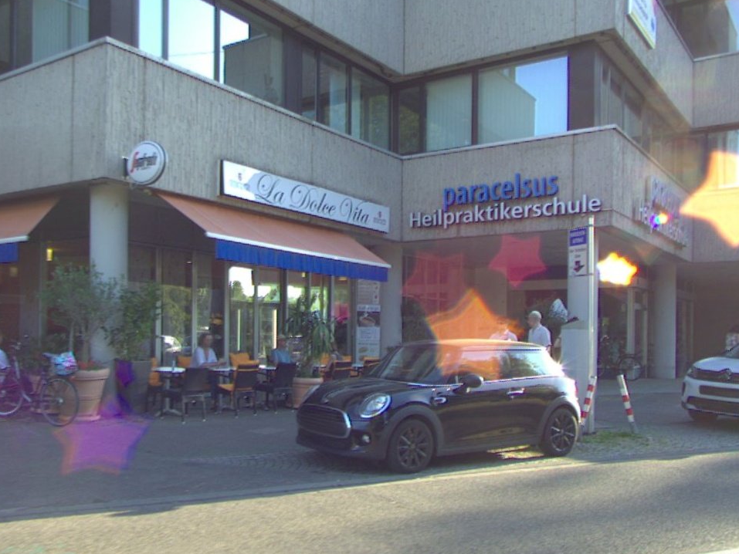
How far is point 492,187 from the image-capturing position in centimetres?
1809

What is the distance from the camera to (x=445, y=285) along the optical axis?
2722 centimetres

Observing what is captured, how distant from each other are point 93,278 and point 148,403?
7.40ft

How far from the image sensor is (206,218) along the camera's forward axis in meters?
11.9

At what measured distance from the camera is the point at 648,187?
19379 millimetres

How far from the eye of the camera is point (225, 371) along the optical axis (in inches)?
484

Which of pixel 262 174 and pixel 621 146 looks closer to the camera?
pixel 262 174

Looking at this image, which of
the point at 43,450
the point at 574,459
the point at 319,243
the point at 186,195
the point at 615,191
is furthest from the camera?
the point at 615,191

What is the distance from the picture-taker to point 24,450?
8379 millimetres

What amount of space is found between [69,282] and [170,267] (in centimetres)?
599

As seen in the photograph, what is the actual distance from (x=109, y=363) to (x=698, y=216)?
19461 millimetres

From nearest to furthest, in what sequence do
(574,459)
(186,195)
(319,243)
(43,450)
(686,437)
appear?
1. (43,450)
2. (574,459)
3. (686,437)
4. (186,195)
5. (319,243)

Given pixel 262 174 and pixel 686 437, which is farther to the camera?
pixel 262 174

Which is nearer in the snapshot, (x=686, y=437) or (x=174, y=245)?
(x=686, y=437)

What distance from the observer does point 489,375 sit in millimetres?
9925

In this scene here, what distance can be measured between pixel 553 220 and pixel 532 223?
0.43 metres

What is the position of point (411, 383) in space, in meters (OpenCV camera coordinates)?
(0.46, 1.17, 9.00)

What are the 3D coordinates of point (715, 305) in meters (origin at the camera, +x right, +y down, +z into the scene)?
(15.81, 1.36, 39.35)

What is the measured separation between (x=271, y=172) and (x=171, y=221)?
204 cm

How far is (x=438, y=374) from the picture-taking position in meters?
9.26

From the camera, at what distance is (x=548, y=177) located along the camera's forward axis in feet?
57.5

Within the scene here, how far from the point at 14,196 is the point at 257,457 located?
21.7 ft

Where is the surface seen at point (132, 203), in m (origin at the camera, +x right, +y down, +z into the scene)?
(-4.15, -1.27, 13.11)
